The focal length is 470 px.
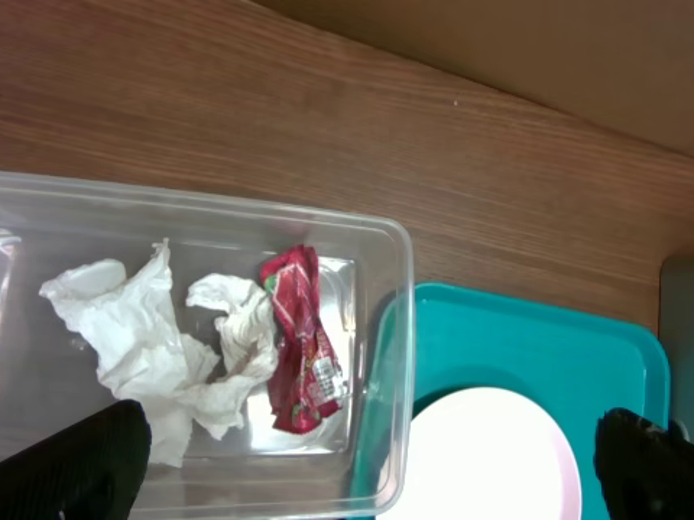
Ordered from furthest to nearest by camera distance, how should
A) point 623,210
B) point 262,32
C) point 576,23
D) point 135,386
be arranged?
point 623,210 > point 262,32 > point 576,23 > point 135,386

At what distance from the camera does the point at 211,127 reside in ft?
1.328

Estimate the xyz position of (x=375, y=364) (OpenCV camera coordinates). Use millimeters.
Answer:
(24, 87, 388)

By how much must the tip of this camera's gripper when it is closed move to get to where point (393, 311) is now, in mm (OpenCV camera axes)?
(27, 1, 221)

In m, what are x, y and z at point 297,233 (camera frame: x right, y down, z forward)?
(-0.035, -0.019, 0.338)

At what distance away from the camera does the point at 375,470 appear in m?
0.362

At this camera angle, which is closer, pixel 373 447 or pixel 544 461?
pixel 373 447

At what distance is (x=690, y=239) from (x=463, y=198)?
28.2cm

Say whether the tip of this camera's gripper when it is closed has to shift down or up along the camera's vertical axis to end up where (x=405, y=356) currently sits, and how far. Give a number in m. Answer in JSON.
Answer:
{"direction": "down", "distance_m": 0.028}

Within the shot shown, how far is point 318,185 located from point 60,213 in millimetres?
194

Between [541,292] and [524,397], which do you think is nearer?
[524,397]

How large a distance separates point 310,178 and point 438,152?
129mm

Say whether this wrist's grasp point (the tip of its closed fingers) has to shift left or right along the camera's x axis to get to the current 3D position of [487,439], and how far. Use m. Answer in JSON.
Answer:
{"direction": "right", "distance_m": 0.119}

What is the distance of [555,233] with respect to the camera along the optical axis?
463 millimetres

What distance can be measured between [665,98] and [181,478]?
533mm

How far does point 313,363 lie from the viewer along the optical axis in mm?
354

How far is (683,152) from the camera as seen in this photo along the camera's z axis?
0.512 m

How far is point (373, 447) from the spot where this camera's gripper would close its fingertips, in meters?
0.300

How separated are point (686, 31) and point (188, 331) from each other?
0.441m

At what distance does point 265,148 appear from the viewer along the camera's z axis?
412 millimetres

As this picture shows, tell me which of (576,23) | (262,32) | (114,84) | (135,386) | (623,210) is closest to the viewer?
(135,386)

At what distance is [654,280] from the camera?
482 mm

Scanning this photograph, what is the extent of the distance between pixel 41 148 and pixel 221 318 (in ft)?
0.637

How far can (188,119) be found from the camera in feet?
1.317

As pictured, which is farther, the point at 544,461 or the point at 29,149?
the point at 544,461

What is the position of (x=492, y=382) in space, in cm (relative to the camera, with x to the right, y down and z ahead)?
(13.3, 11.2, 42.0)

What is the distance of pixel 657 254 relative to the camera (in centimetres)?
48.7
